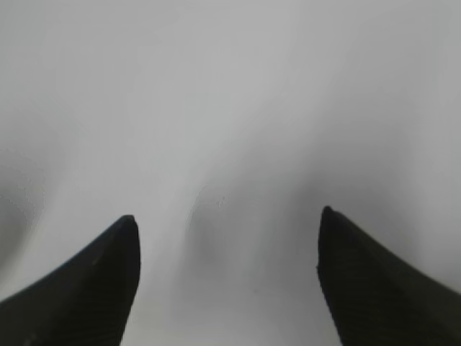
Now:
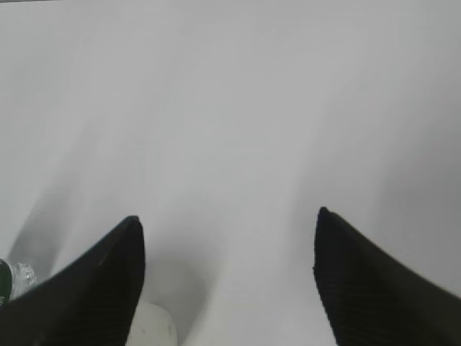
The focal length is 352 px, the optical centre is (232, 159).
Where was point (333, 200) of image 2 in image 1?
[221, 143]
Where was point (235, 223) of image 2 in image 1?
[96, 169]
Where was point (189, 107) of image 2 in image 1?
[51, 25]
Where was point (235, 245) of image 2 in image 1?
[92, 195]
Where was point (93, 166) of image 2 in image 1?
out of view
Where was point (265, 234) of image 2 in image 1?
[133, 182]
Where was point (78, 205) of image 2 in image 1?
out of view
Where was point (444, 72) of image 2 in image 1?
[346, 17]
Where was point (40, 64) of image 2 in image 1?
out of view
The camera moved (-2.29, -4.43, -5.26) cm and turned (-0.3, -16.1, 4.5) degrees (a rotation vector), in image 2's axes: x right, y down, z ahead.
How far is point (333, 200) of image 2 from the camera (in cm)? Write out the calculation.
Same point in image 1: (221, 143)
Lens distortion: small
With the camera's turn undone = (221, 143) rotated by (0.3, 16.1, -4.5) degrees = (320, 138)
Shift in y = 138 - 200 = -62 px
Pixels from centre = 138 - 159 = -21 px
Depth = (focal length × move down - pixels from centre × move ahead) / shift = (352 × (-4.43) - (-21) × (-5.26)) / (-62) = (-1559.36 - 110.46) / (-62) = -1669.82 / (-62) = 26.9 cm
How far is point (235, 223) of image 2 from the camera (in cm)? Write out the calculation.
Same point in image 1: (96, 169)
Lens distortion: small
With the camera's turn undone = (96, 169) rotated by (0.3, 16.1, -4.5) degrees = (202, 173)
Shift in y = 173 - 223 = -50 px
Pixels from centre = 173 - 159 = 14 px
Depth = (focal length × move down - pixels from centre × move ahead) / shift = (352 × (-4.43) - 14 × (-5.26)) / (-50) = (-1559.36 - (-73.64)) / (-50) = -1485.72 / (-50) = 29.7 cm
